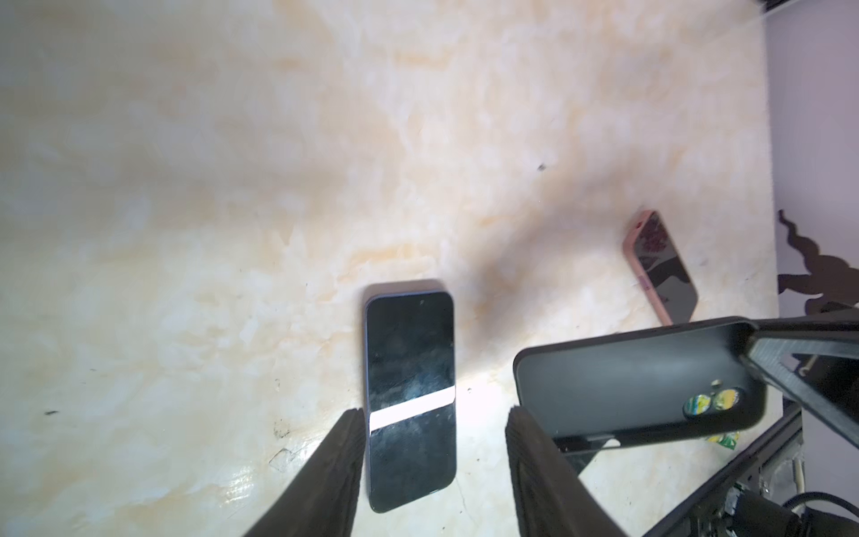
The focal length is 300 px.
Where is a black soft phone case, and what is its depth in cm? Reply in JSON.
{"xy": [613, 386], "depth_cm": 19.8}
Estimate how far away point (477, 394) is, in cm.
26.1
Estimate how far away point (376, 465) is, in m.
0.21
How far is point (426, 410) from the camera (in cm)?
23.2
